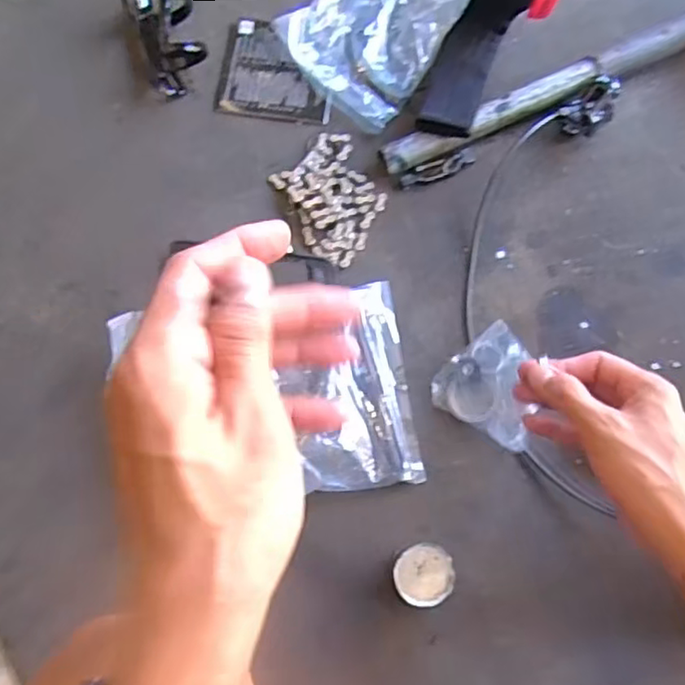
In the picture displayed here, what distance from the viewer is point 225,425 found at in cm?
21.3

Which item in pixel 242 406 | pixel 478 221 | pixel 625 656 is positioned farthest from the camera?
pixel 478 221

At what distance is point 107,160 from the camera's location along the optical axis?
0.733 meters

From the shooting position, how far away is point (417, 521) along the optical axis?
2.107ft

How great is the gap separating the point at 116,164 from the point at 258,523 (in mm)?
627

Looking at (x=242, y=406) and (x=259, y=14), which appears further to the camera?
(x=259, y=14)

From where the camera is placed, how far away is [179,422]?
20.8 cm

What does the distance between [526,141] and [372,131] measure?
0.564 feet

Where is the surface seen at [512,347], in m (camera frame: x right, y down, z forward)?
(0.166, 0.005, 0.635)

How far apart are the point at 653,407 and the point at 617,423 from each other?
29 millimetres

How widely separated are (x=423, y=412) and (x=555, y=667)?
0.873ft

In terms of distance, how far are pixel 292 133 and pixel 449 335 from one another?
289mm

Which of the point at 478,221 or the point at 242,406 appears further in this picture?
the point at 478,221

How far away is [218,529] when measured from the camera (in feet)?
0.668

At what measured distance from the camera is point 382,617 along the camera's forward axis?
0.624 meters

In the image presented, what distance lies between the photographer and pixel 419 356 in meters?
0.679

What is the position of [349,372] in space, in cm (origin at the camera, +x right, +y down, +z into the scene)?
(0.6, 3.0, 64.8)

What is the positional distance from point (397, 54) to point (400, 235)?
0.703 feet

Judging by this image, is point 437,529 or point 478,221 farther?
point 478,221

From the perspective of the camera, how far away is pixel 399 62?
0.742m

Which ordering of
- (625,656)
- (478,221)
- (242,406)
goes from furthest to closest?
1. (478,221)
2. (625,656)
3. (242,406)

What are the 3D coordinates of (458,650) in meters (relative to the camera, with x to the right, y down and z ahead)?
(0.111, 0.292, 0.616)

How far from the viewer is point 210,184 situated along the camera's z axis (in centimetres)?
73.4
